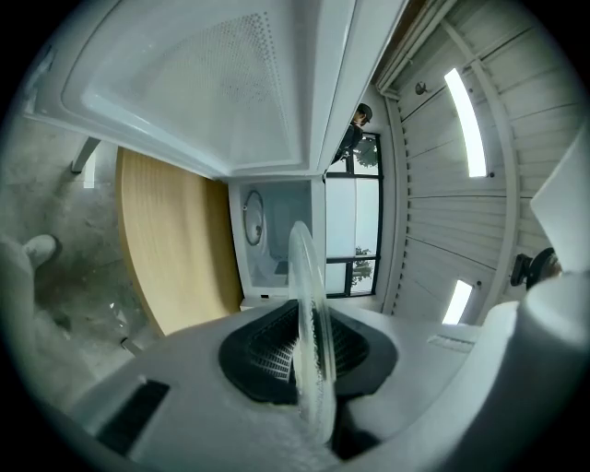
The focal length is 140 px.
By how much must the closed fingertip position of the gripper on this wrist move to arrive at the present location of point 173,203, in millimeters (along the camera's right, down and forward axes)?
(-198, -103, 61)

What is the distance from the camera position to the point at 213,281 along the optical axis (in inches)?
10.96

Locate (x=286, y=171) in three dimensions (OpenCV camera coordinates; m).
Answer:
(-0.020, -0.124, 0.257)

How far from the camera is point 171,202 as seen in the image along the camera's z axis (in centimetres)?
16.7

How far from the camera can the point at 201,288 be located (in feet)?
0.778

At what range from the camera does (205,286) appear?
248 mm

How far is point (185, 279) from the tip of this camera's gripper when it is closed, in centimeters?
21.9

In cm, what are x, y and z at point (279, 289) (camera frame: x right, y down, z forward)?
(-4.6, 14.7, 36.5)

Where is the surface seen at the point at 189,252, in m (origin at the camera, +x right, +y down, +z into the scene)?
(-0.190, 0.030, 0.210)

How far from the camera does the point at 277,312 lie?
0.086 m

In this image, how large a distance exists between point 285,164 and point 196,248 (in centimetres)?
23.0

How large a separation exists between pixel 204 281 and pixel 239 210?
0.179 meters

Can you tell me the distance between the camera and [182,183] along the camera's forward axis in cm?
18.5

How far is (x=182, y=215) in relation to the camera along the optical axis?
19.2 cm

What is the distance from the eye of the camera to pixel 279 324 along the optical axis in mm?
81

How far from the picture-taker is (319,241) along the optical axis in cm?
33.0

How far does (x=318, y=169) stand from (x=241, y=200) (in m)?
0.198

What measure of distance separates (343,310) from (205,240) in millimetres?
281

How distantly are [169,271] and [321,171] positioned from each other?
0.318 meters
